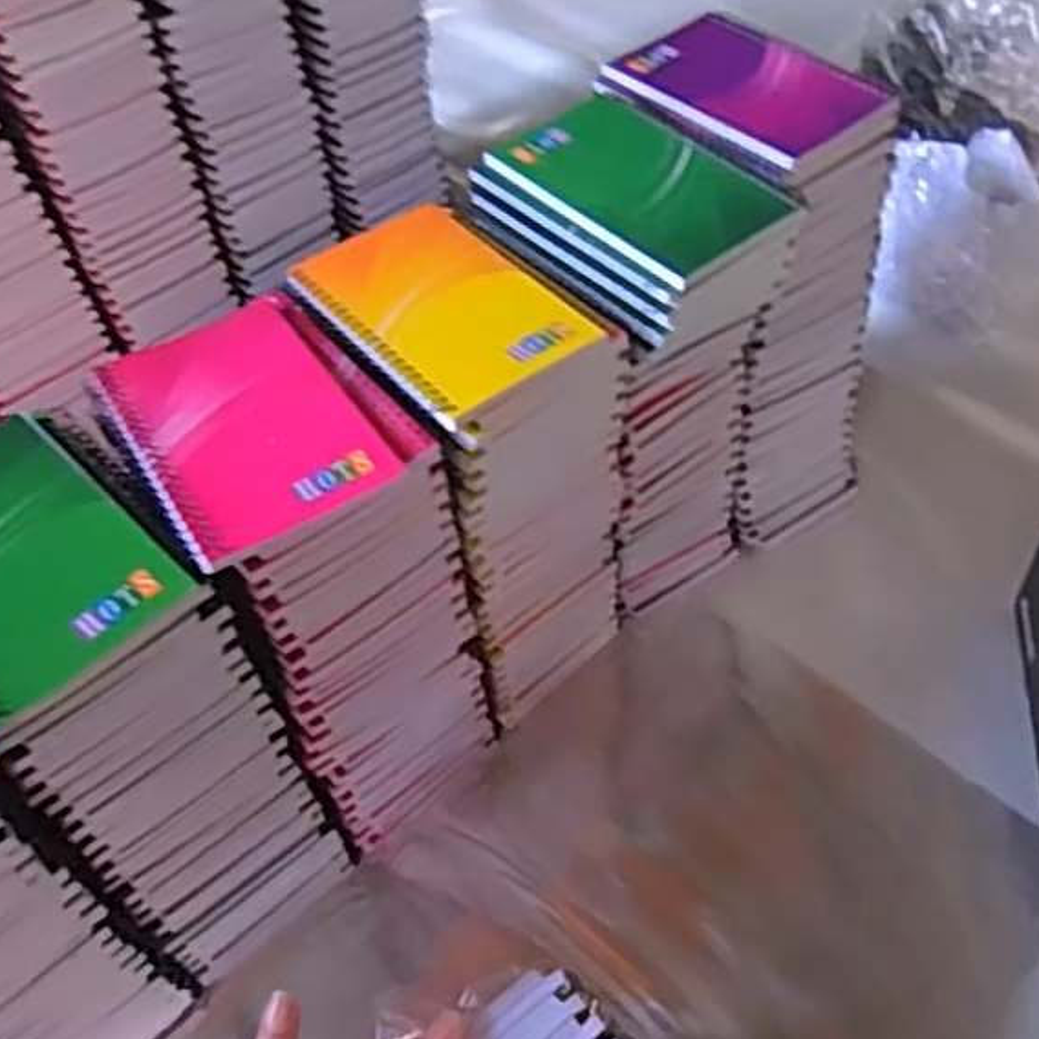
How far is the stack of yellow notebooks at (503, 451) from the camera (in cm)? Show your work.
Endpoints: (396, 216), (607, 642)
True size ≈ 24.3 cm
Size in pixels = √((607 - 396)² + (642 - 216)²) = 475 px
Focal length ≈ 1130 px
Depth = focal length × true size / size in pixels = 1130 × 24.3 / 475 = 57.8 cm
